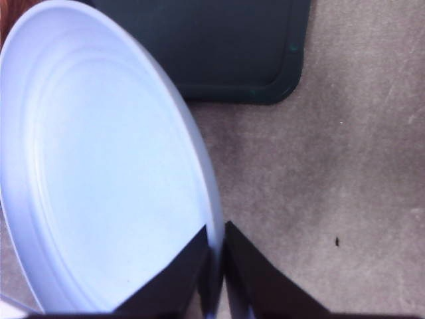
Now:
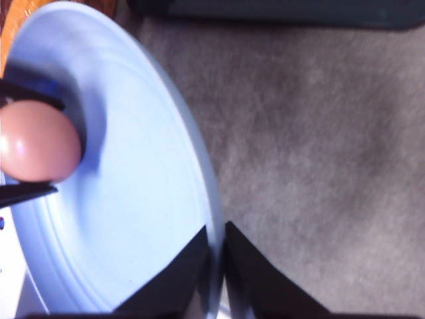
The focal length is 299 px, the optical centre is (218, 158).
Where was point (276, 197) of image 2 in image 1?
hidden
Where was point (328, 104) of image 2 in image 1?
[223, 164]
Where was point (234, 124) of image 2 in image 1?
hidden
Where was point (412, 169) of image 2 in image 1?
[291, 214]
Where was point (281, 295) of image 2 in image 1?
on the gripper
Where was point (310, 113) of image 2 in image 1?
hidden
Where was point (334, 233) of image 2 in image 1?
hidden
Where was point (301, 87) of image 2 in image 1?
hidden
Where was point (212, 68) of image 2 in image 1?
hidden
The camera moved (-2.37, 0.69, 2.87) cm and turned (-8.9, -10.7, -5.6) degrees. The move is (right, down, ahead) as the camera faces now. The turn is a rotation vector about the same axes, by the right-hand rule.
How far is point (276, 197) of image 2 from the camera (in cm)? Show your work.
Match in image 1: hidden, so can't triangulate
Estimated depth ≈ 21.4 cm
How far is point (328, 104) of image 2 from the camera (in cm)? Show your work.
Match in image 1: (223, 164)
Lens distortion: small
Corrected for the turn = (223, 164) rotated by (8.9, 10.7, 5.6) degrees = (282, 120)
Parallax in x = 282 - 328 = -46 px
Pixels from centre = 282 - 218 = 64 px
Depth = (focal length * move right - pixels from centre * move ahead) / parallax = (299 * (-2.37) - 64 * 2.87) / (-46) = (-708.63 - 183.68) / (-46) = -892.31 / (-46) = 19.4 cm
